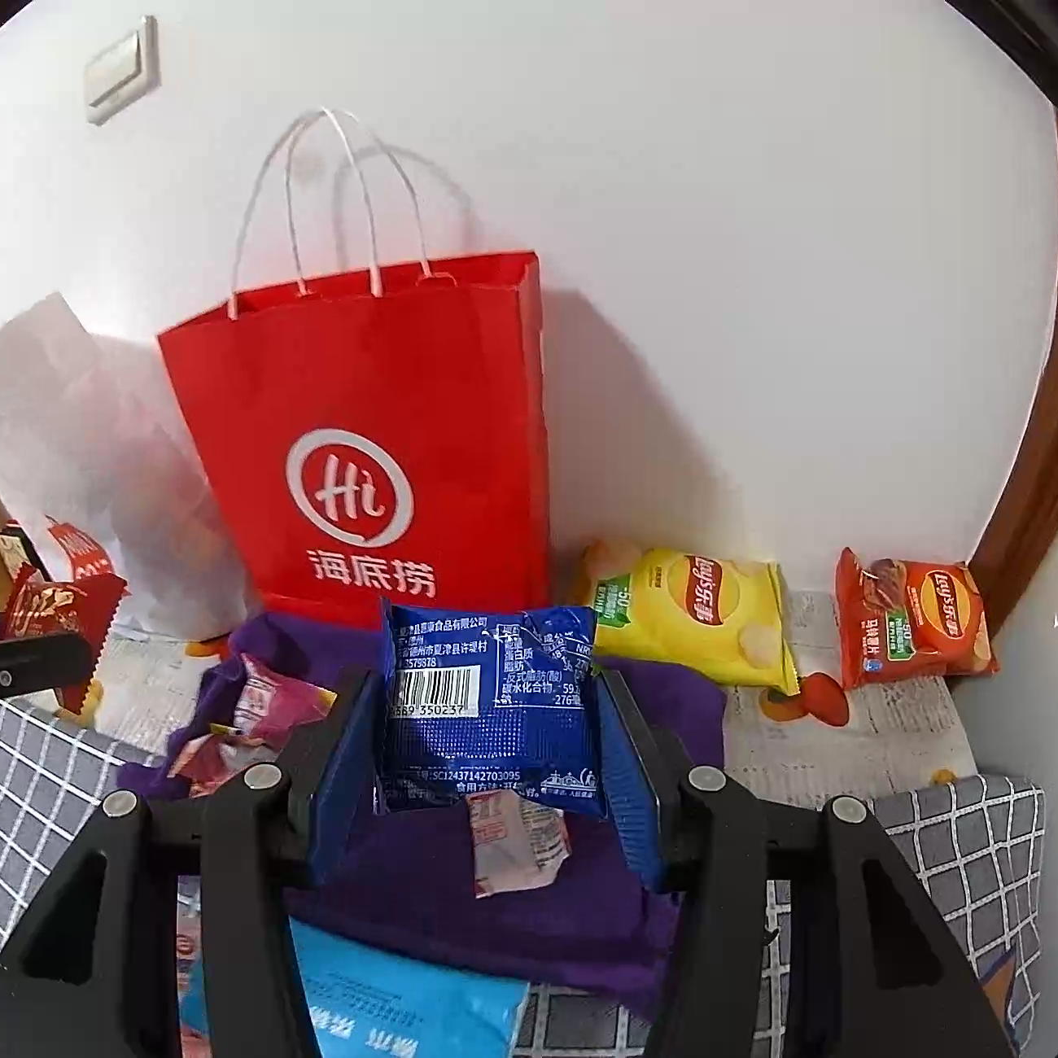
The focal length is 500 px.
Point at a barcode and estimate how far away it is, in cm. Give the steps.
Pixel: (423, 692)
Opposite edges: (394, 693), (480, 691)
Apparent size = √((480 − 394)² + (693 − 691)²) = 86 px
Real size ≈ 2.0 cm
Depth = focal length × real size ÷ apparent size = 500 × 2.0 ÷ 86 = 11.6 cm
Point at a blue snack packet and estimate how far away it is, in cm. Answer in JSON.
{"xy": [491, 696], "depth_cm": 11.0}
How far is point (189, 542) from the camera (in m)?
0.35
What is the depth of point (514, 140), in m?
0.23
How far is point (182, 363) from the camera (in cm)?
24.9
